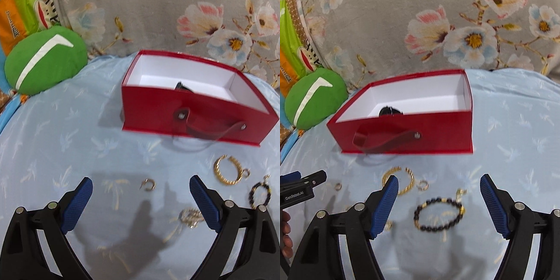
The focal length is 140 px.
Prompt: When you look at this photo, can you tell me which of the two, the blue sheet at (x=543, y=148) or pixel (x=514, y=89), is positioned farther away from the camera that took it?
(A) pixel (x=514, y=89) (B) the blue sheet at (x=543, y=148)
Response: (A)

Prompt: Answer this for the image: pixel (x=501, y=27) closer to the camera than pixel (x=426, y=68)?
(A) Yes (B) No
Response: (A)

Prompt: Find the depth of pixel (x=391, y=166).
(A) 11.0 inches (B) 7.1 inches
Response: (A)

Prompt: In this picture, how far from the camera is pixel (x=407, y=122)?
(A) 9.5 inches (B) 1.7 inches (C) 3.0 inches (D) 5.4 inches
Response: (A)

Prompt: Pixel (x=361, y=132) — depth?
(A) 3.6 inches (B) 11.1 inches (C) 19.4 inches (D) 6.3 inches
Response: (B)

